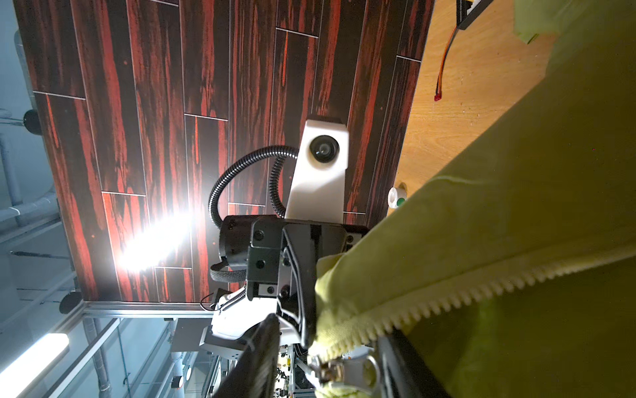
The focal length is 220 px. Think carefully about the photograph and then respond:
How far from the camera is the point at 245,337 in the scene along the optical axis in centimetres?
35.1

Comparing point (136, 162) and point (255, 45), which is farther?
point (136, 162)

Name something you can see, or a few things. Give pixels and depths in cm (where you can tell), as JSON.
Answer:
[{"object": "zipper teeth", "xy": [447, 302]}, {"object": "zipper slider", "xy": [344, 372], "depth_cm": 9.2}]

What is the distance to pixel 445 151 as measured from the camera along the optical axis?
1.514 feet

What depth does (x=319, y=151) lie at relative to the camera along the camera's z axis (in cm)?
15.9

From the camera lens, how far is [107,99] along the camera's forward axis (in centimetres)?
55.5

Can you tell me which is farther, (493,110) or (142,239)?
(142,239)

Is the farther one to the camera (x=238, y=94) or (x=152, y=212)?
(x=152, y=212)

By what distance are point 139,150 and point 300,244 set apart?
0.69 m

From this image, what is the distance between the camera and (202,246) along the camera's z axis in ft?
2.35

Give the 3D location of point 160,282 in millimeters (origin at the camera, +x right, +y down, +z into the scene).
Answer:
(-540, 264, 734)

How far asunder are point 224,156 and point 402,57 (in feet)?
1.90

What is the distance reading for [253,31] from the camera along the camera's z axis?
56.1 centimetres

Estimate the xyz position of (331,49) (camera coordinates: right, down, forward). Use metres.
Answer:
(0.020, -0.374, 0.601)

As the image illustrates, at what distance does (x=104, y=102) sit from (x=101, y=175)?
0.18 metres

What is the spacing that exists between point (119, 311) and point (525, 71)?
116.7 centimetres

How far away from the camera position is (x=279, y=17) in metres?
0.56

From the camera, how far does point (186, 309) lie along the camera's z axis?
76.5cm
